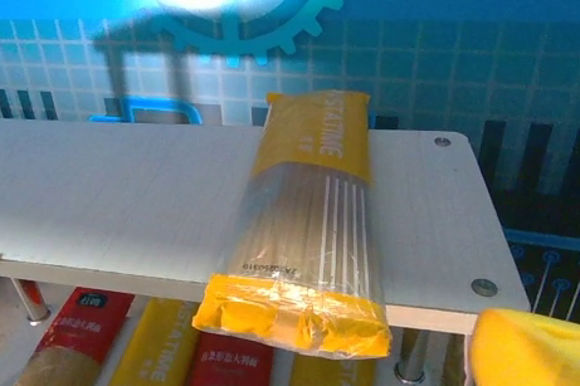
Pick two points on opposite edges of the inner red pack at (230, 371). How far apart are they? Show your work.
Real size ≈ 8.3 cm
Edge pixels: (193, 366), (269, 377)
Size in pixels = √((269 - 193)² + (377 - 366)²) = 77 px
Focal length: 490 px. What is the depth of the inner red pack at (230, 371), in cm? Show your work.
Depth = focal length · real size / size in pixels = 490 · 8.3 / 77 = 52.8 cm
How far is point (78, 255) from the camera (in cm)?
31.0
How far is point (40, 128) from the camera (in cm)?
47.9
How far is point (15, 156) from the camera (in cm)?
43.5
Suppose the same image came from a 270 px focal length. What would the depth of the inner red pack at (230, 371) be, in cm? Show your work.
Depth = focal length · real size / size in pixels = 270 · 8.3 / 77 = 29.1 cm
